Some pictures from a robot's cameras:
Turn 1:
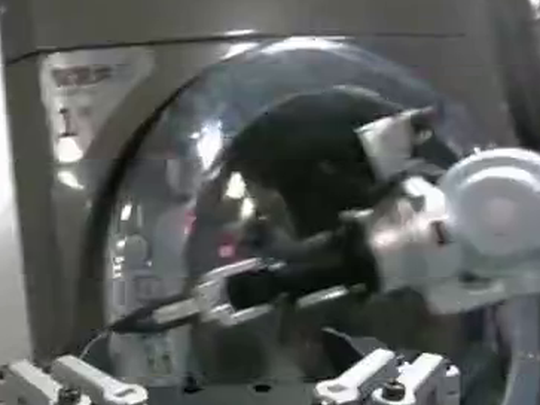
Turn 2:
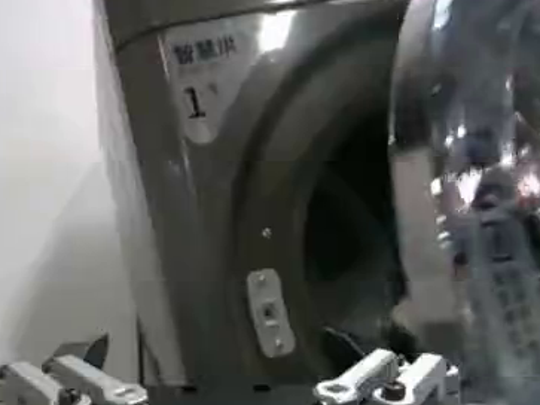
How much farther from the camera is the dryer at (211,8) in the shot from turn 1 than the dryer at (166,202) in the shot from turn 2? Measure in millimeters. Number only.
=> 108
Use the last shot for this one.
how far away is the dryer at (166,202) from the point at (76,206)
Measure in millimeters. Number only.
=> 802
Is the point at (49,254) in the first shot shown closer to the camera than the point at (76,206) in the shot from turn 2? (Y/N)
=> Y
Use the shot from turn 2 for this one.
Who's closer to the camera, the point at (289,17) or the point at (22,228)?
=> point at (289,17)
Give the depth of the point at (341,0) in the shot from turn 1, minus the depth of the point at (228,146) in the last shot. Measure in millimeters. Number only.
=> 184
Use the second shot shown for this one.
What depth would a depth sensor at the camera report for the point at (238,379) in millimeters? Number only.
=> 470
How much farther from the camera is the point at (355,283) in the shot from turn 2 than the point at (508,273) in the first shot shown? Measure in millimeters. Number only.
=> 178
